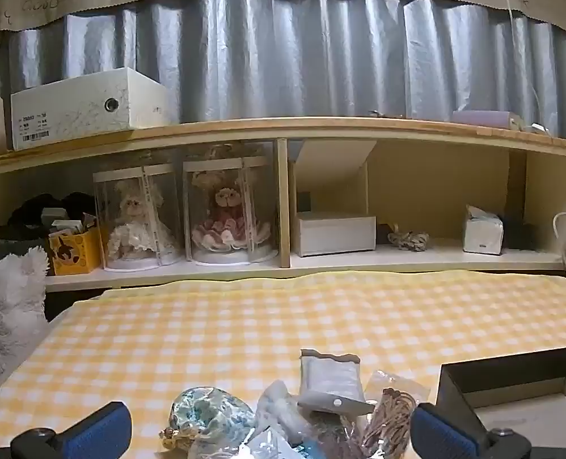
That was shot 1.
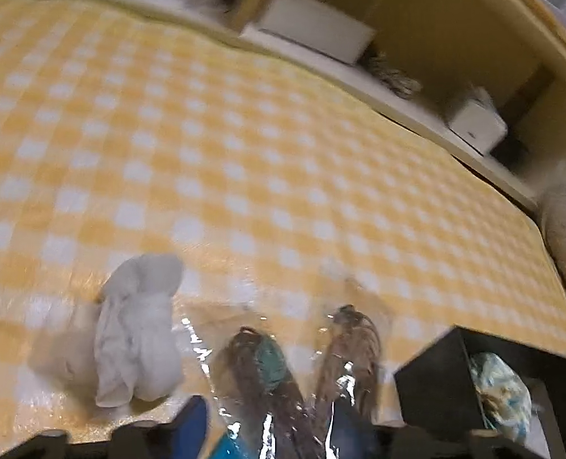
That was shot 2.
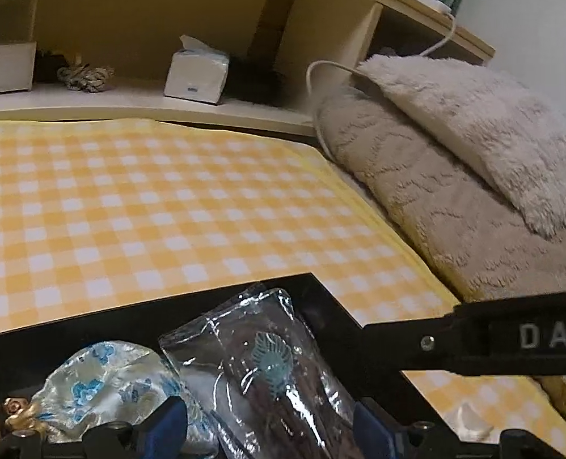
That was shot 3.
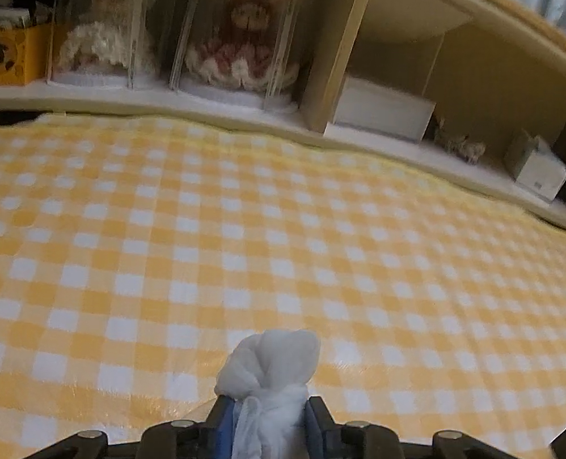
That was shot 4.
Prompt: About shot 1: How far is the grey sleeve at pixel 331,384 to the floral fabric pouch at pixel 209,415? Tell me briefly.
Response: Approximately 14.1 centimetres.

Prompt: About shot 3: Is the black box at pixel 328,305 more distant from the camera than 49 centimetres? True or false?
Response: false

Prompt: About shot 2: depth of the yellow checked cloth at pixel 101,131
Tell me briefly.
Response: Looks like 29.0 centimetres.

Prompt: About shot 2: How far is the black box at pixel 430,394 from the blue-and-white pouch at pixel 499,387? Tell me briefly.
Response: About 5.0 centimetres apart.

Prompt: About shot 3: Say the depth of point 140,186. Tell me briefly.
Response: Its depth is about 41.6 centimetres.

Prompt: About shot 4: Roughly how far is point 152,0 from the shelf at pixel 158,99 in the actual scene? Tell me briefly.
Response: Close to 16.1 centimetres.

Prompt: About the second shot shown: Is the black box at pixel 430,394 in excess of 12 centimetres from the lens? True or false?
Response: true

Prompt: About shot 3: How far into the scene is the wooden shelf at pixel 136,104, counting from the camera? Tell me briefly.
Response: Somewhere near 56.3 centimetres.

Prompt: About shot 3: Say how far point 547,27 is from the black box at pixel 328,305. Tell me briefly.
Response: Roughly 84.1 centimetres in a straight line.

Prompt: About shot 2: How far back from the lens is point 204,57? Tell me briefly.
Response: About 45.1 centimetres.

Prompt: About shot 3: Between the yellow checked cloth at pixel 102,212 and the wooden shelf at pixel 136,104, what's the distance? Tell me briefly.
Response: Estimated: 26.5 centimetres.

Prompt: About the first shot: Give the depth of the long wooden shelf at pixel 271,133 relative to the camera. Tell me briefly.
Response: Depth: 74.8 centimetres.

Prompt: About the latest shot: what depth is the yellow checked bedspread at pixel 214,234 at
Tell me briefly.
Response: About 35.0 centimetres.

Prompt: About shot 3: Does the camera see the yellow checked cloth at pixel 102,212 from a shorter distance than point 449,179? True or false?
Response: true

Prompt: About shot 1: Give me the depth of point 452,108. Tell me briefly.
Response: 106.6 centimetres from the camera.

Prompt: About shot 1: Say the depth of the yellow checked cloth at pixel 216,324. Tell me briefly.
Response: It's about 62.7 centimetres away.

